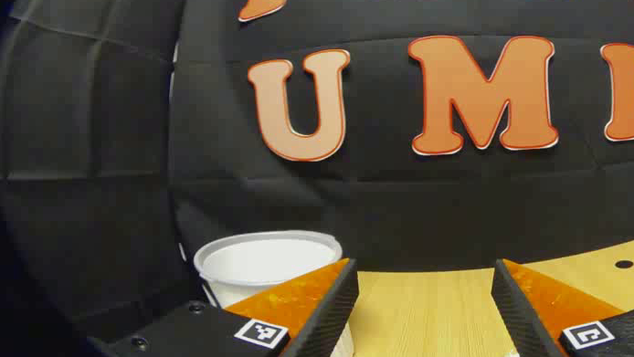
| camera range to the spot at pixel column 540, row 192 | 51 centimeters |
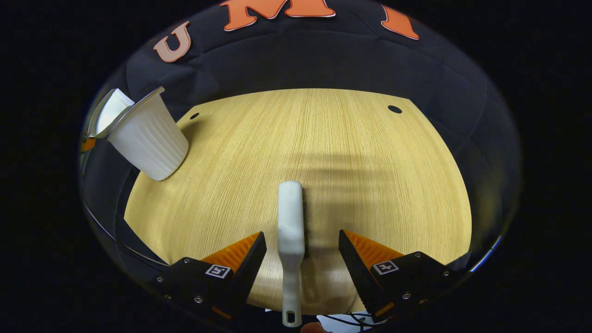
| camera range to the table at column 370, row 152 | 31 centimeters |
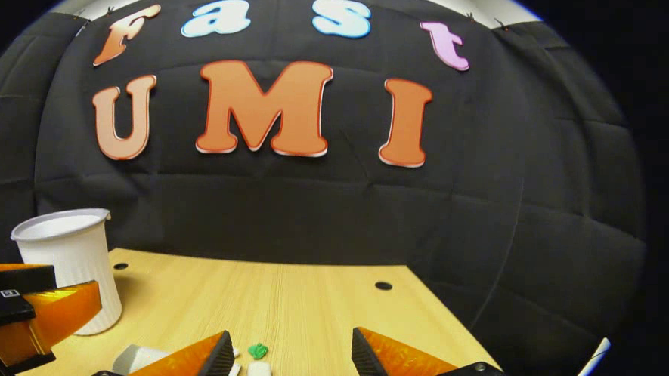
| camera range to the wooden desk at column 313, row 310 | 51 centimeters |
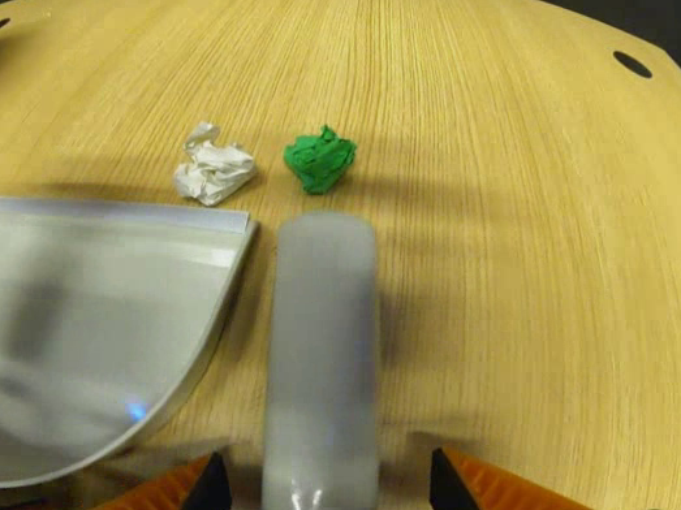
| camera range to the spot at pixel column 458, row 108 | 28 centimeters |
